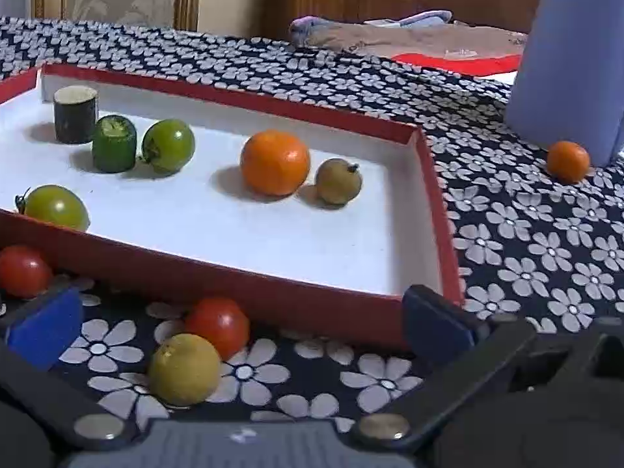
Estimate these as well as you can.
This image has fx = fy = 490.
In the real scene, the small orange at (x=275, y=158) and the blue jug at (x=575, y=87) are separated by 36.0 cm, point to point.
From the viewpoint of this photo, the yellow fruit at (x=185, y=366) is 16.1 cm away.
The z-distance from the camera to the yellow-brown round fruit at (x=340, y=181) is 28.9 cm.
The distance from the camera to the small orange at (x=275, y=158) comes out to 28.8 cm.
To grasp the small orange at (x=275, y=158), the gripper must open about 4.2 cm.
